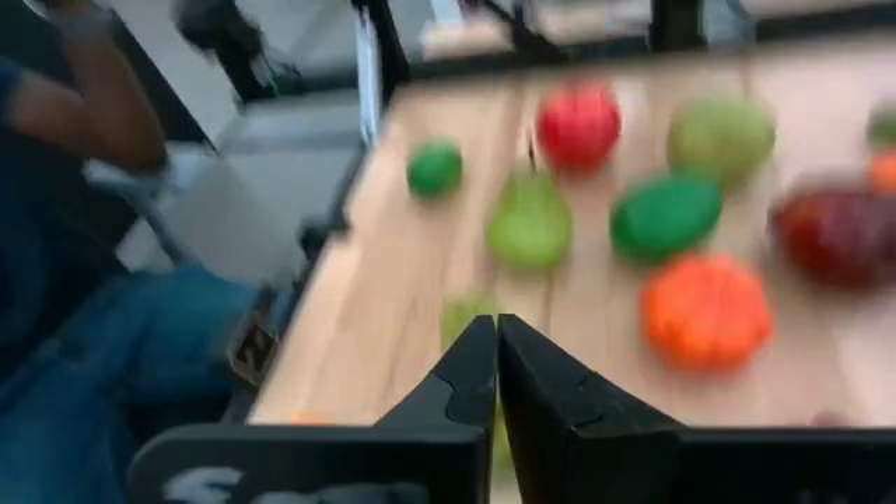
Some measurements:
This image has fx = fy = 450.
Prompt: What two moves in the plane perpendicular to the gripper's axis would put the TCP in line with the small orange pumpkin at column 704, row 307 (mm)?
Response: right: 141 millimetres, down: 68 millimetres

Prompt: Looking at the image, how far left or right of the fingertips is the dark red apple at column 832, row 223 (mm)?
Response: right: 231 millimetres

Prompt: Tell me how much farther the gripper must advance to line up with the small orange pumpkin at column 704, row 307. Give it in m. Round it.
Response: ~0.14 metres

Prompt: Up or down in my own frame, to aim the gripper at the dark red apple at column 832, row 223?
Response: down

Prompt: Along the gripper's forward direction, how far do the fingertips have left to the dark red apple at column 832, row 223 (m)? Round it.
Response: ~0.18 metres

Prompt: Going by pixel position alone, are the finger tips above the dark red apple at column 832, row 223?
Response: no

